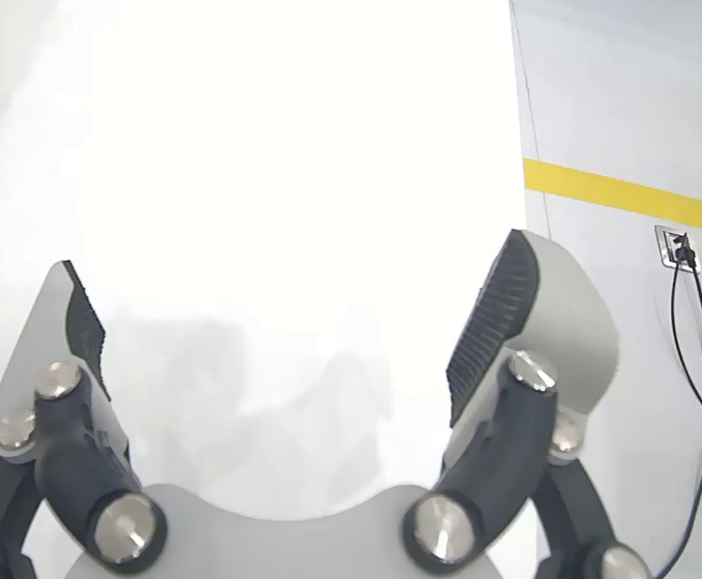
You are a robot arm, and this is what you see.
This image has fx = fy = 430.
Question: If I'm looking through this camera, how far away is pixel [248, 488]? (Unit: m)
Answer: 0.189

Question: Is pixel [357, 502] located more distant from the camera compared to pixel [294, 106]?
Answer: no

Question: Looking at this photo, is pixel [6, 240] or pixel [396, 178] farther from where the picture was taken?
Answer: pixel [396, 178]

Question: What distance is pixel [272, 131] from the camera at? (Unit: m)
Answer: 0.235

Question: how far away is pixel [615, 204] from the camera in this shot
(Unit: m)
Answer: 1.146

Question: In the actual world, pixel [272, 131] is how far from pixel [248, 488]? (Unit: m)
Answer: 0.177

